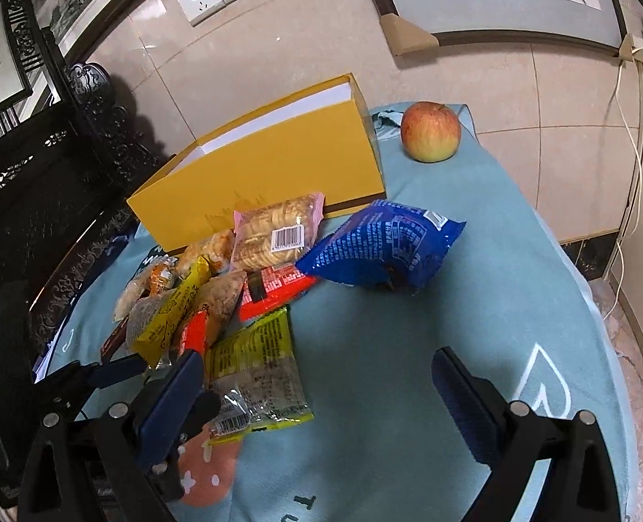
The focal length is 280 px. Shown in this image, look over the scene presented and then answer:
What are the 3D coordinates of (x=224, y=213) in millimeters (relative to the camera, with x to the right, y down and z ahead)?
(-112, -56, 307)

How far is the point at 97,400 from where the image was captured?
22.4cm

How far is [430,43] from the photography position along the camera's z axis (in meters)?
0.35

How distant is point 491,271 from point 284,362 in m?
0.16

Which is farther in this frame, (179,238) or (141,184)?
(141,184)

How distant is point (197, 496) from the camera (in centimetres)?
12.7

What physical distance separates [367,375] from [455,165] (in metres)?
0.26

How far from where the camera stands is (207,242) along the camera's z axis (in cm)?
31.5

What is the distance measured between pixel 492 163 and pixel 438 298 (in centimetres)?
20.3

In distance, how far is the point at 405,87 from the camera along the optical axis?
1.507 ft

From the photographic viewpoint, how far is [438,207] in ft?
0.81

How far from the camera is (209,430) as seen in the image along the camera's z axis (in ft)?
0.52

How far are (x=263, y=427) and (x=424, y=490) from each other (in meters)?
0.10

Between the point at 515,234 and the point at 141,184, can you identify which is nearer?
the point at 515,234

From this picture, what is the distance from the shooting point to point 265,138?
0.787 ft

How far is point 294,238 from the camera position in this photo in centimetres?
23.9

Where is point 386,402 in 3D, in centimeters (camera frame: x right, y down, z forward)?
(3.7, 8.1, 14.3)

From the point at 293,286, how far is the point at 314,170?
0.403 feet

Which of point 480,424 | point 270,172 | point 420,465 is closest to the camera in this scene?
point 480,424

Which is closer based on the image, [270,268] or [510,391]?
[510,391]

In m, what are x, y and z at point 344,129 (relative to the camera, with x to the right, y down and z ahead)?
(0.020, -0.116, 0.228)

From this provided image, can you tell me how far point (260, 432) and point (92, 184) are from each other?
652mm

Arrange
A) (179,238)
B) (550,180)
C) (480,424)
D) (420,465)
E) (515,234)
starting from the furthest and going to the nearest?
(550,180), (179,238), (515,234), (420,465), (480,424)
